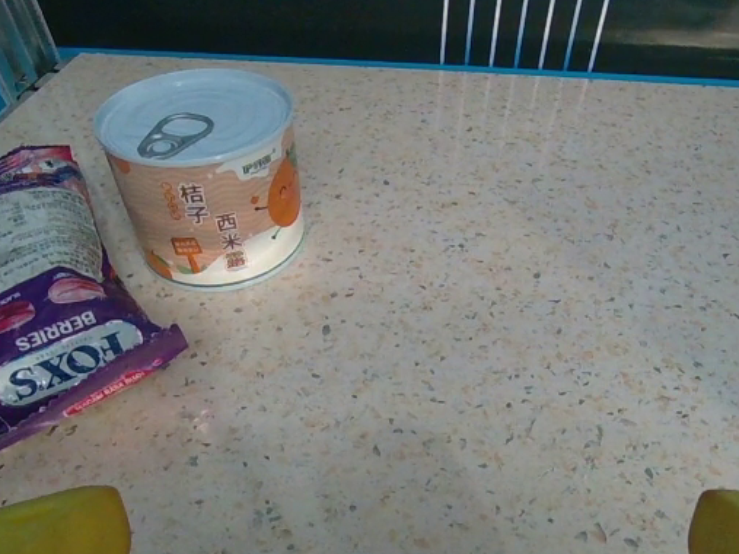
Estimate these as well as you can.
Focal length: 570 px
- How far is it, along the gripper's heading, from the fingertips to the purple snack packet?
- Roughly 88 mm ahead of the tips.
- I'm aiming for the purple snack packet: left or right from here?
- Should be left.
